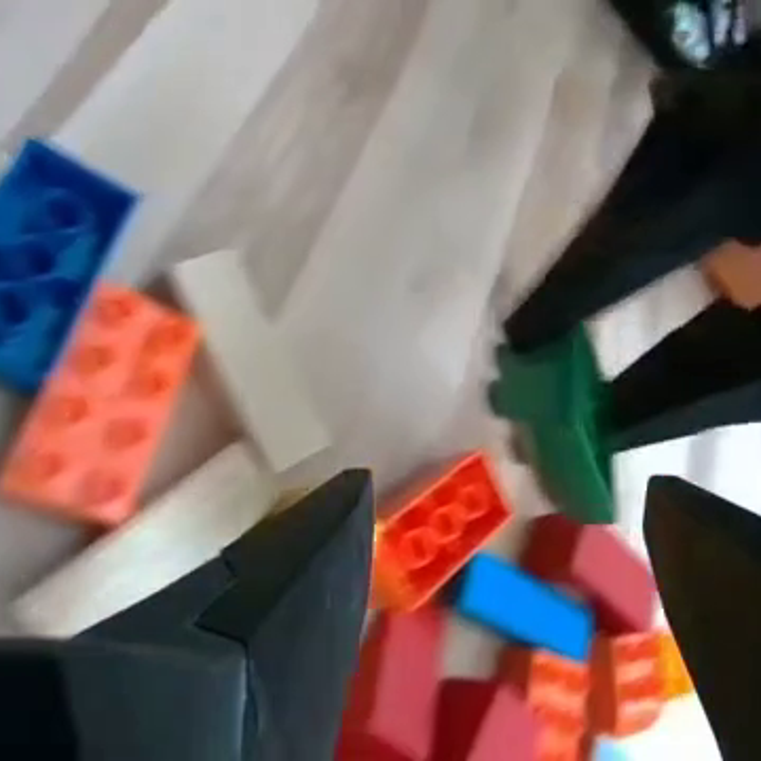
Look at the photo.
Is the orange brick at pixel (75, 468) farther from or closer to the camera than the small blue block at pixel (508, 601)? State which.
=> closer
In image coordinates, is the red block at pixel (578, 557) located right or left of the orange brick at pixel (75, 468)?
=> right
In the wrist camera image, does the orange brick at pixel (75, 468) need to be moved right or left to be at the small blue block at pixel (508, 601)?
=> right
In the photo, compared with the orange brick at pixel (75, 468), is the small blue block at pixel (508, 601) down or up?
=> down
